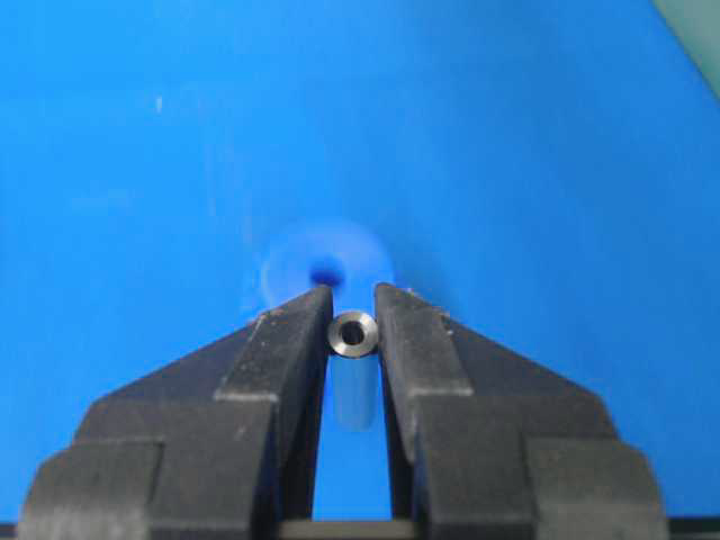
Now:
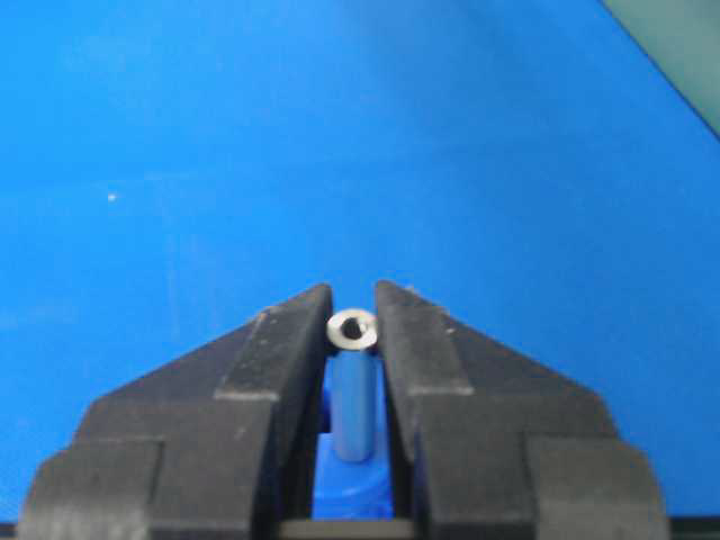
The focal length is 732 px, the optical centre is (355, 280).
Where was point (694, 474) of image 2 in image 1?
[622, 403]
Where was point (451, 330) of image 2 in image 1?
on the gripper
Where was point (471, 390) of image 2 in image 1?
on the gripper
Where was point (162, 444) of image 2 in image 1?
on the gripper
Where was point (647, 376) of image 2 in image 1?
[594, 327]
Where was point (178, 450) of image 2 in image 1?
on the gripper
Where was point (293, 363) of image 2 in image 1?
on the gripper
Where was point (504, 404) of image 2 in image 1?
on the gripper
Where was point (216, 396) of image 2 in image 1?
on the gripper
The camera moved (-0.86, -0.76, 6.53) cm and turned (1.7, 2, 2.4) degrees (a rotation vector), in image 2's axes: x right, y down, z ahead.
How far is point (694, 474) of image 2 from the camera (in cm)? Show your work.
Same point in image 1: (622, 403)
Lens distortion: small
With the camera's turn undone = (622, 403) rotated by (-1.7, -2, -2.4) degrees = (600, 413)
Shift in x = 600 - 694 = -94 px
Pixels from centre = 600 - 355 = 245 px
Depth = (focal length * move right - pixels from centre * move ahead) / shift = (732 * (-0.86) - 245 * 6.53) / (-94) = (-629.52 - 1599.85) / (-94) = -2229.37 / (-94) = 23.7 cm
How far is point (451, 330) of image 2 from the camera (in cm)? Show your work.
Same point in image 1: it moves with the camera, so can't triangulate
Depth by eye: about 12.4 cm
